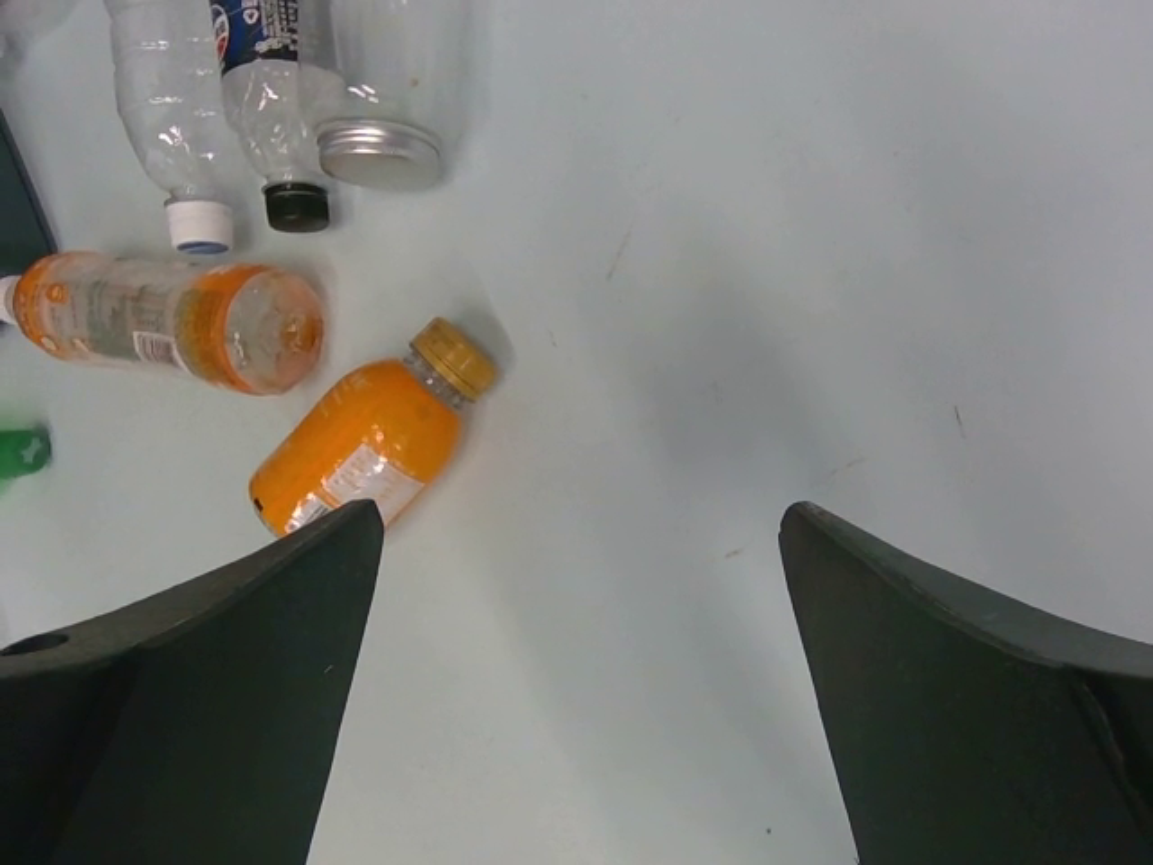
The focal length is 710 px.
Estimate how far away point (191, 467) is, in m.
0.419
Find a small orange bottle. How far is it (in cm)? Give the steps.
Position in the image: (379, 440)
Endpoints: (328, 392), (423, 487)
Size in the image = √((423 - 328)² + (487 - 392)²) = 134 px
True size ≈ 5.9 cm
Distance = focal length × true size / size in the image = 710 × 5.9 / 134 = 31.3 cm
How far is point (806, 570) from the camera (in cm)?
13.4
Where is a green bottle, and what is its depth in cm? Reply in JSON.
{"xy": [26, 449], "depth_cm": 45.3}
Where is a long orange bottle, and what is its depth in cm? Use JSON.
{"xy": [235, 325], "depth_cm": 32.4}
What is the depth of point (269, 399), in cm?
39.5
